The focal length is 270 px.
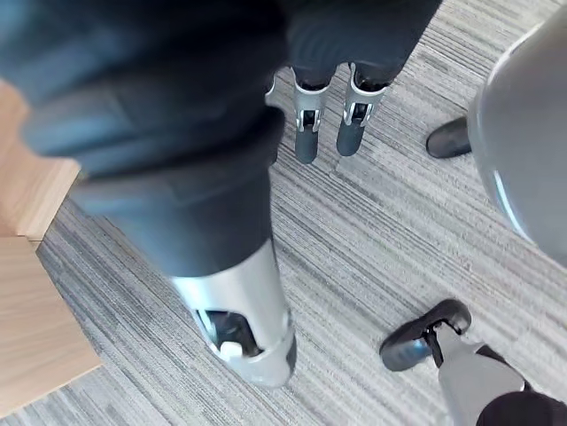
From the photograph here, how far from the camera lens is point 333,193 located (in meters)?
0.569

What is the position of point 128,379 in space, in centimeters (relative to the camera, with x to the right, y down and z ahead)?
(-38.7, 41.3, 71.5)

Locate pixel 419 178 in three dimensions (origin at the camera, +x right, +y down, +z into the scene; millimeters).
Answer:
(282, -88, 523)

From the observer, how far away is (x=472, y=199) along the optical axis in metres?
0.498

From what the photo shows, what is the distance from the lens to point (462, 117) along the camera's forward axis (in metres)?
0.490

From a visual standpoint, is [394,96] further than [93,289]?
No

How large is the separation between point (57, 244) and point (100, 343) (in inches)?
12.45

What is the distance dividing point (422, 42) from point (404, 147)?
21.0cm

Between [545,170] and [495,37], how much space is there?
1.761 feet

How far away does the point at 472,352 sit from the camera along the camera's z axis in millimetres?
343

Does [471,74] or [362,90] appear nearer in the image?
[362,90]

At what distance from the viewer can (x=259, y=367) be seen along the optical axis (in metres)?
0.075

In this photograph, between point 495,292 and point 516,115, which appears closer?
point 516,115

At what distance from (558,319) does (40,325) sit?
3.472 ft

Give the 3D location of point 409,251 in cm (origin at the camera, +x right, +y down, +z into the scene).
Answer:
(26.5, 5.4, 52.7)

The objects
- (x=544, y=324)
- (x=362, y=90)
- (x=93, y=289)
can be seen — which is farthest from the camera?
(x=93, y=289)

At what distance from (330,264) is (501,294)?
30.8 cm

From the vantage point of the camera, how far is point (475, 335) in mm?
495

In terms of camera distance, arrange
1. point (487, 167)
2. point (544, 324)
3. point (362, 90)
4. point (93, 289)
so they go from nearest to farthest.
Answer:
point (362, 90), point (487, 167), point (544, 324), point (93, 289)

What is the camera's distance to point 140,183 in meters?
0.044

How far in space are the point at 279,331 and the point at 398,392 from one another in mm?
606

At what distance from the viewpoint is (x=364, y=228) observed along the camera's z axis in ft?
1.807

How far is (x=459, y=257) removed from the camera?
0.503 m
